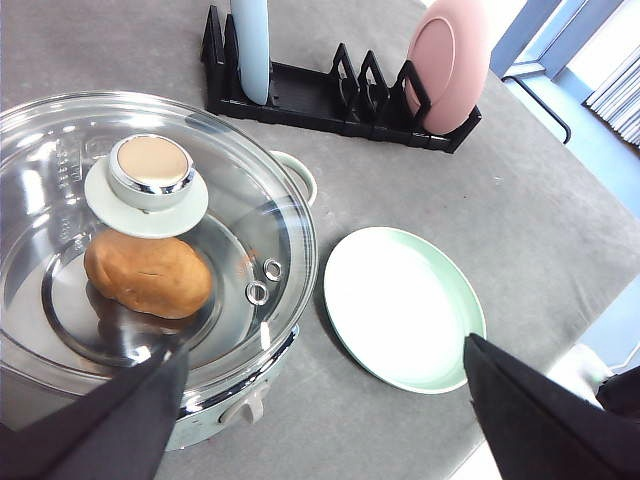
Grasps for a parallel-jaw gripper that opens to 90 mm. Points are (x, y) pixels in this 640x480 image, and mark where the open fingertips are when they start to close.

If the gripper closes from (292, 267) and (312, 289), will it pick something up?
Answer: No

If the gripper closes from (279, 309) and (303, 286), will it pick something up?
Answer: No

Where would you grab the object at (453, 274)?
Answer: [[335, 238], [354, 257]]

